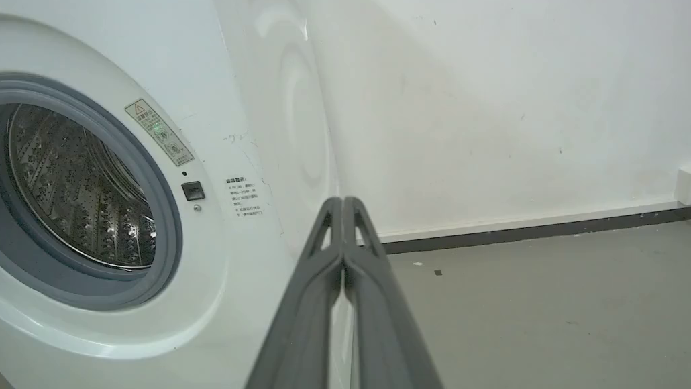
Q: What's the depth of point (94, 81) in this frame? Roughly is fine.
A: 13 in.
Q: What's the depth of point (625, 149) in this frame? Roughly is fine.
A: 33 in.
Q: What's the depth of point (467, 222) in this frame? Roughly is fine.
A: 37 in.
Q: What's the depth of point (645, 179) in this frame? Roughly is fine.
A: 34 in.
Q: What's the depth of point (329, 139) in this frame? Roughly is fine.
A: 32 in.
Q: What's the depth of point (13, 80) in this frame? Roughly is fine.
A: 13 in.
